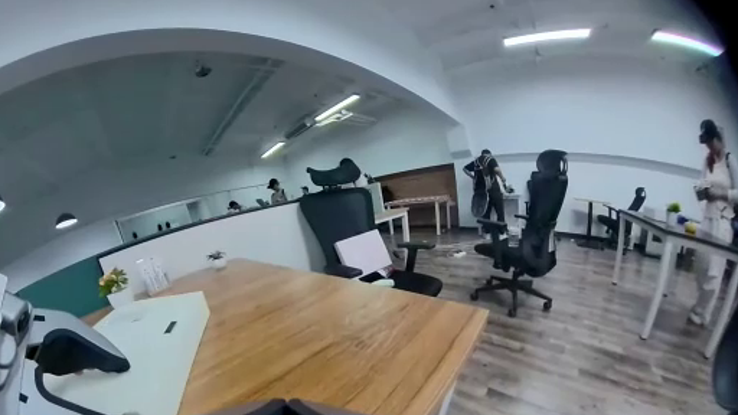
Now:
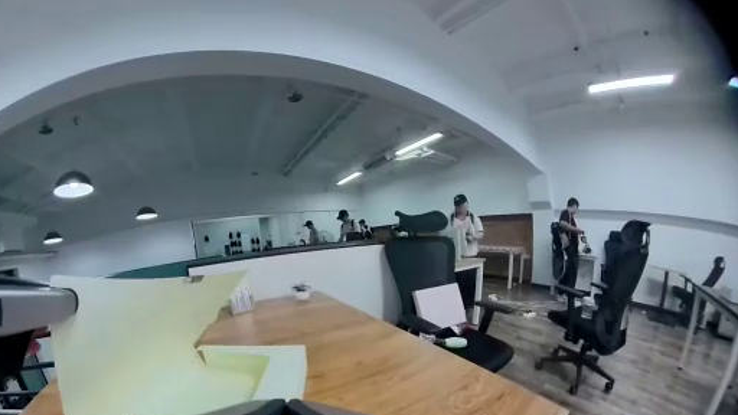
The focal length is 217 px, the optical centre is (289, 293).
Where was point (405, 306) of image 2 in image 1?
[329, 258]
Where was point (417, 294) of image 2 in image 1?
[339, 245]
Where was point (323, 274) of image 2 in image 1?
[239, 240]
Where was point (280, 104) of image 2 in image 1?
[190, 81]
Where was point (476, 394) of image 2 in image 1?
[375, 309]
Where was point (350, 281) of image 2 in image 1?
[269, 243]
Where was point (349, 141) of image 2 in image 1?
[267, 112]
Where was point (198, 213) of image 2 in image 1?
[121, 210]
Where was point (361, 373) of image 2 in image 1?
[257, 314]
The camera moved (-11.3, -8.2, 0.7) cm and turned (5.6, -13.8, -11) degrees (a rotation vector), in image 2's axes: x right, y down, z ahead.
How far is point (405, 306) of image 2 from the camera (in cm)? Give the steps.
In image 1: (329, 258)
Lens distortion: too large to triangulate
Estimated depth ≈ 113.2 cm
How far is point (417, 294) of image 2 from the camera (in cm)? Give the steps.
In image 1: (339, 245)
Lens distortion: too large to triangulate
Estimated depth ≈ 110.1 cm
